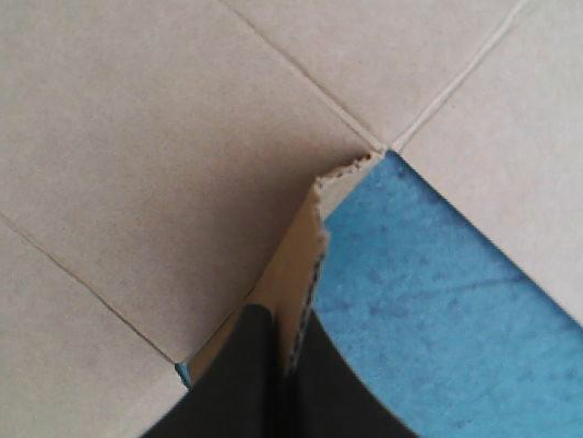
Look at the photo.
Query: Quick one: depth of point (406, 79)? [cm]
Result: The depth is 15.2 cm.
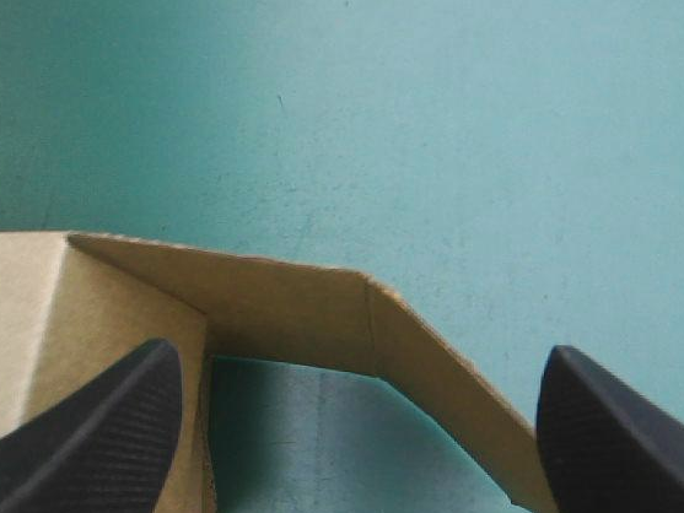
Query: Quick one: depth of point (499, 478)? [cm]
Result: The depth is 32.8 cm.
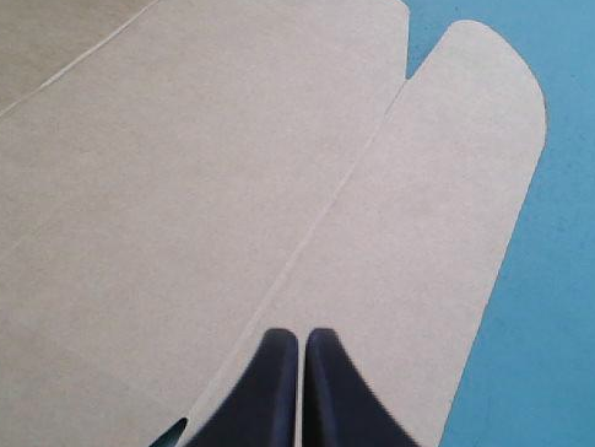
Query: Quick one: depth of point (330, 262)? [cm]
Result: The depth is 32.4 cm.
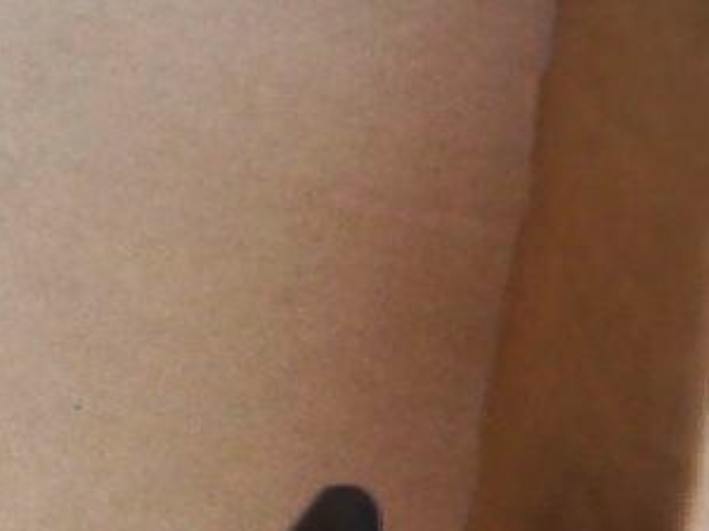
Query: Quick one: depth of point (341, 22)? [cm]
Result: The depth is 16.3 cm.
